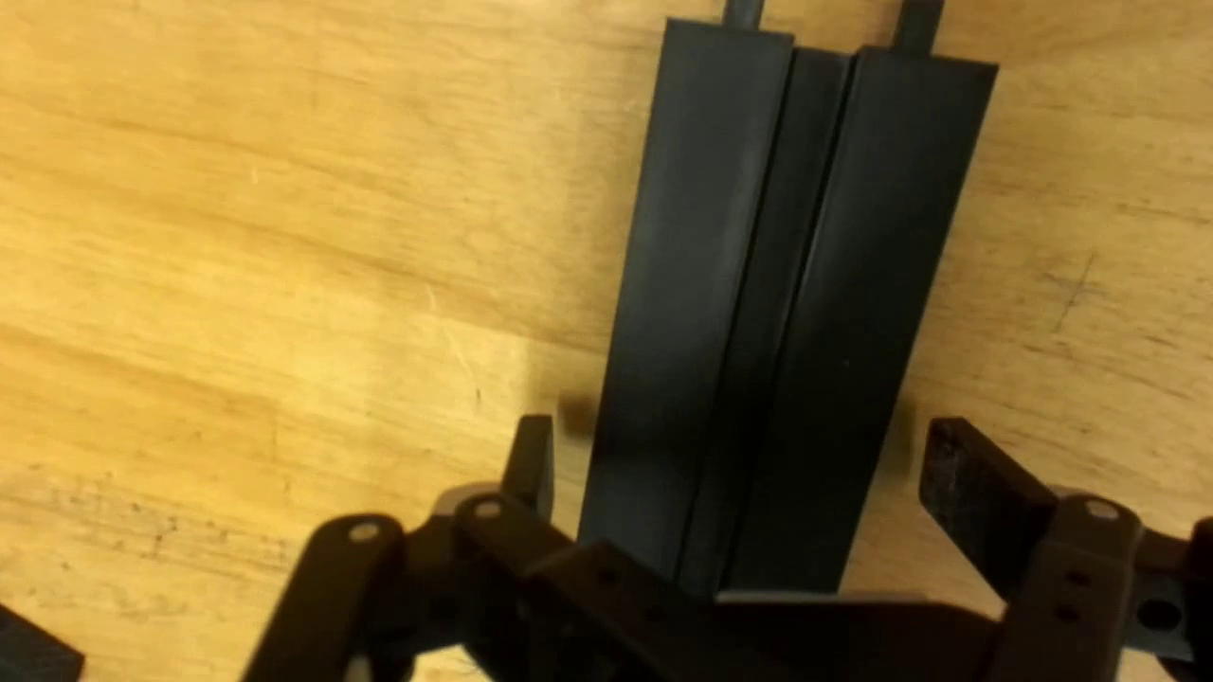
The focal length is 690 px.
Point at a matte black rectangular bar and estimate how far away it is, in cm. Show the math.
Position in the image: (722, 72)
Endpoints: (622, 283), (735, 308)
Apparent size = √((735 − 622)² + (308 − 283)²) = 116 px
True size ≈ 2.5 cm
Distance from the camera = focal length × true size ÷ apparent size = 690 × 2.5 ÷ 116 = 14.9 cm
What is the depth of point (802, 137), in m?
0.14
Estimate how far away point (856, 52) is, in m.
0.14
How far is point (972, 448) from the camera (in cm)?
13.9
